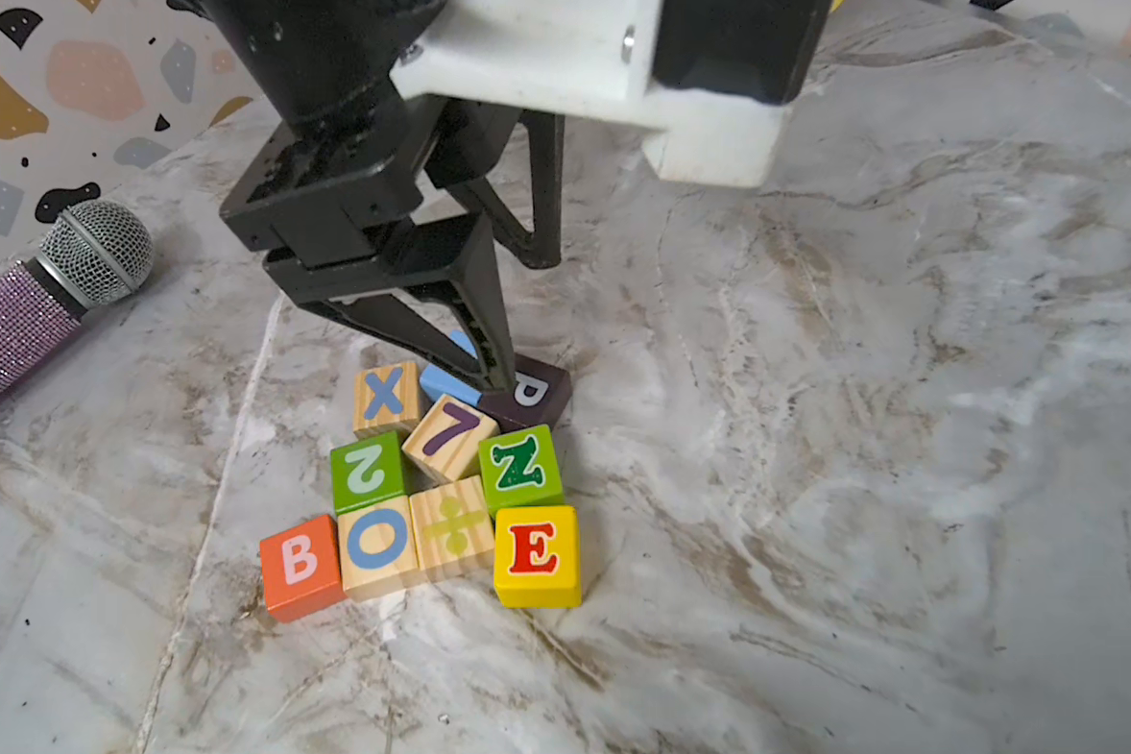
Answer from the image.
Operator: If a tracker's offset is estimated x minus true x (rightward positive), and it put the estimate on the microphone when the truth was the block at [538, 534], is the offset negative or positive?
Robot: negative
Operator: Suppose the microphone is rotated so it points at the cube at [366, 466]. Does it then point right or left in the camera's view?
Robot: right
Operator: Rejecting the object shown higher in the frame, which of the block at [538, 534] or the microphone would be chosen?
Robot: the block
Operator: Would moving the cube at [366, 466] a bit to the right, as the camera sees it, bring it sideways closer to the block at [538, 534]?
Robot: yes
Operator: If the two objects were actually the same size, which would look bigger in the image, the microphone or the block at [538, 534]?
Robot: the block
Operator: Sorting objects by depth in ascending order, with depth measured from the camera, which comes first, the block at [538, 534] or the microphone?
Robot: the block
